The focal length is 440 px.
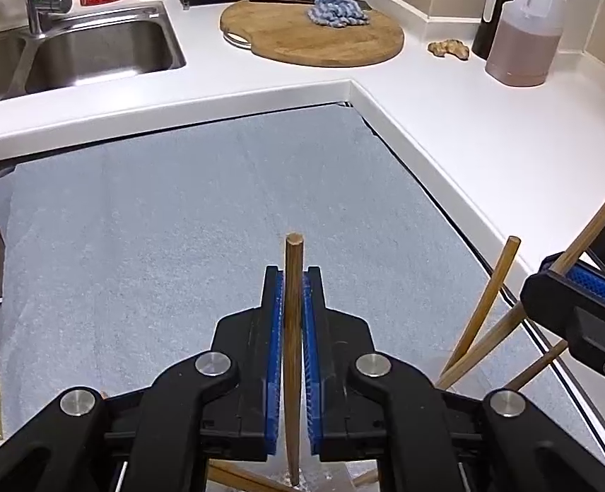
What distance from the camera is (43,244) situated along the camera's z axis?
42.5 centimetres

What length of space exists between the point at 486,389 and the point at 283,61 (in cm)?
55.2

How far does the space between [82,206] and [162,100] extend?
0.185 meters

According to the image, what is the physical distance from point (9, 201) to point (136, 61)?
0.452m

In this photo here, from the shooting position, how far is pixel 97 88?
55.6 cm

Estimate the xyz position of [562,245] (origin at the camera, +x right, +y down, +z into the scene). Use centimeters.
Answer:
(28.9, 1.1, 42.3)

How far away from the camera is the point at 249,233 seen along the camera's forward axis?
0.468m

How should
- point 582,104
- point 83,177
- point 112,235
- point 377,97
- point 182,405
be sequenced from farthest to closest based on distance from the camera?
point 582,104
point 377,97
point 83,177
point 112,235
point 182,405

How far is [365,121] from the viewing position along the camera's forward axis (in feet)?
2.014

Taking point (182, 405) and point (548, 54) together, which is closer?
point (182, 405)

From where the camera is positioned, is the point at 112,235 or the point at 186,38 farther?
the point at 186,38

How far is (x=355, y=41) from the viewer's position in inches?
27.17

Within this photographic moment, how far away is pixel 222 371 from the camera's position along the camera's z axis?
0.081 m

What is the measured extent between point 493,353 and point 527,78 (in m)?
0.544

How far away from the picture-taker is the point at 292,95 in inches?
23.90

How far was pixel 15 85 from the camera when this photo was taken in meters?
0.587

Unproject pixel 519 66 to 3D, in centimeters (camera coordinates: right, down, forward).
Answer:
(39.1, -30.4, 65.6)

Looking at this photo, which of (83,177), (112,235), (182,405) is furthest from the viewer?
(83,177)

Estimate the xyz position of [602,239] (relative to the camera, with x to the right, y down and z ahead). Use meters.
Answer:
(0.354, 0.009, 0.428)

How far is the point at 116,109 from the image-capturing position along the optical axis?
0.522 metres

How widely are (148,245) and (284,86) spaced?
1.018 ft

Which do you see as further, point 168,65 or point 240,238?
point 168,65

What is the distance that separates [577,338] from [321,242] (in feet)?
1.219
